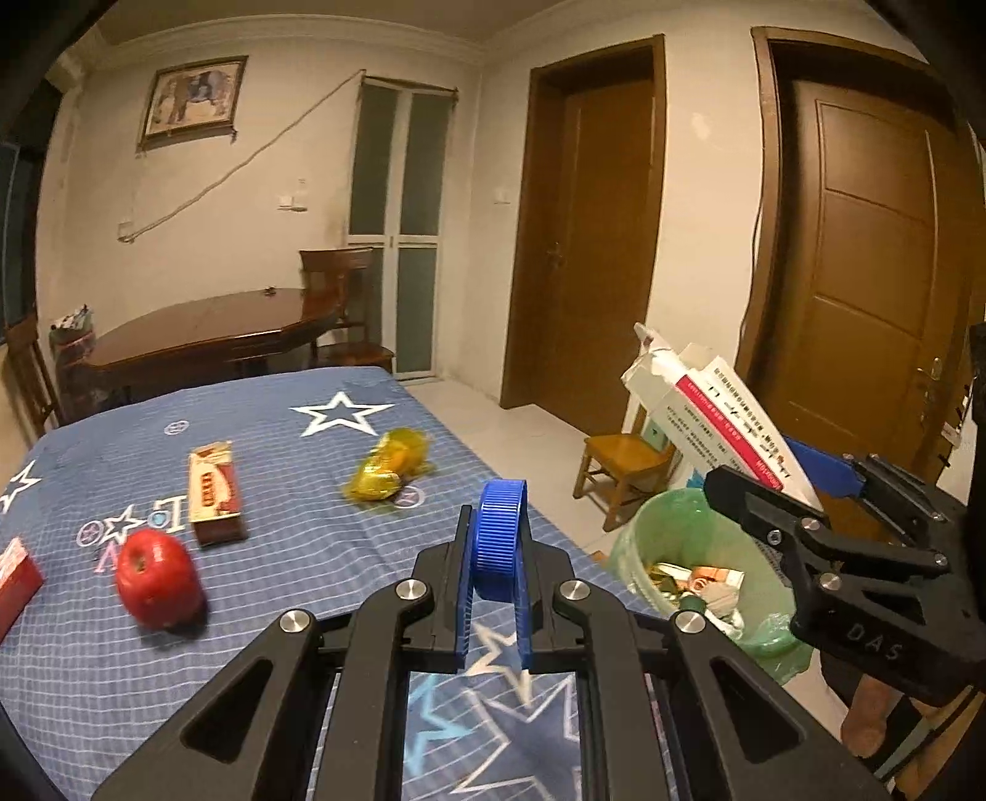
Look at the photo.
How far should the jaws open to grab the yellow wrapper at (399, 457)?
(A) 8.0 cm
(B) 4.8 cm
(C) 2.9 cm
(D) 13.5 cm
B
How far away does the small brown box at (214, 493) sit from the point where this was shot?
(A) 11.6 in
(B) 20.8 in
A
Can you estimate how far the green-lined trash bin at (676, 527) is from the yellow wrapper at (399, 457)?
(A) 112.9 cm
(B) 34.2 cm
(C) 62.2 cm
B
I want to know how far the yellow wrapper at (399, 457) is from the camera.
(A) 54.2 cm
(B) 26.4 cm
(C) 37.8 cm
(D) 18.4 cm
C
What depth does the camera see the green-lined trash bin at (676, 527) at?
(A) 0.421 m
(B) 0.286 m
A
